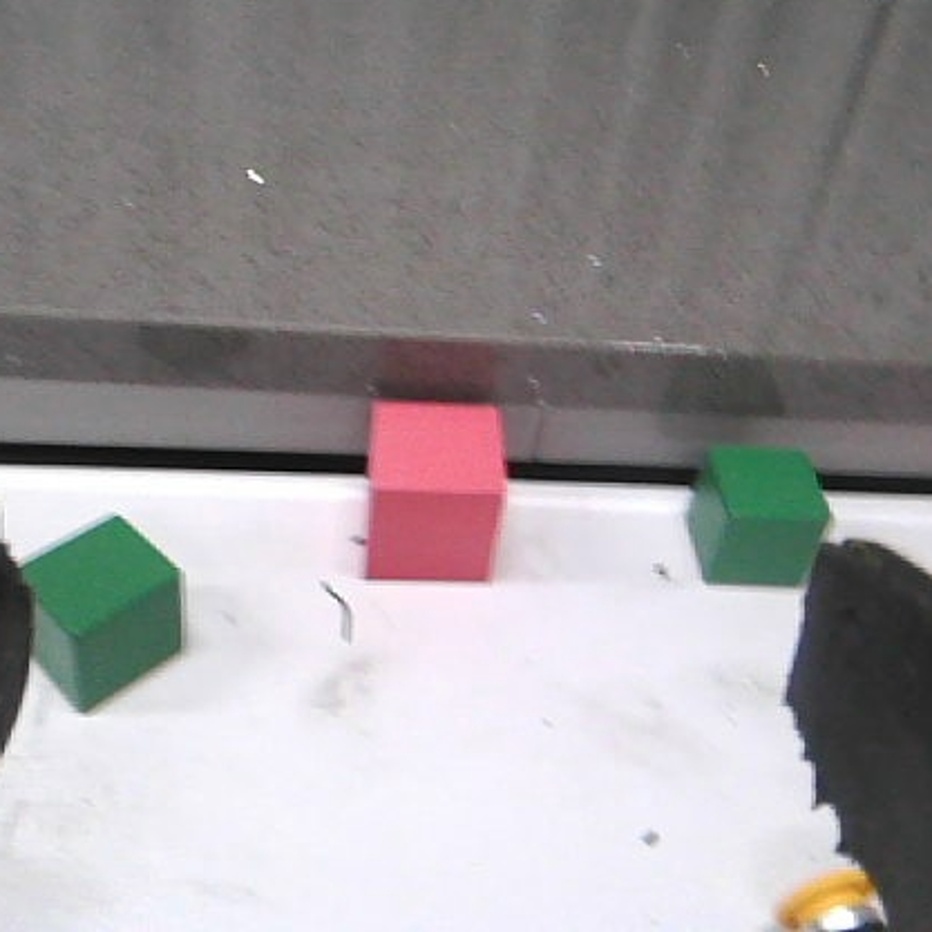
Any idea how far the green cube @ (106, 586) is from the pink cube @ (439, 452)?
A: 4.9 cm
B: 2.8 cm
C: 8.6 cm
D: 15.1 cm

D

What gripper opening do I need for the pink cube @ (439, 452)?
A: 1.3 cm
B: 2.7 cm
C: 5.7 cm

C

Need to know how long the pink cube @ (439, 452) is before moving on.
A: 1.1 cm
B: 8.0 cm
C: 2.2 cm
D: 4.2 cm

B

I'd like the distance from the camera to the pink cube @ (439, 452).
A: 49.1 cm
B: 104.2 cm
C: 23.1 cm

A

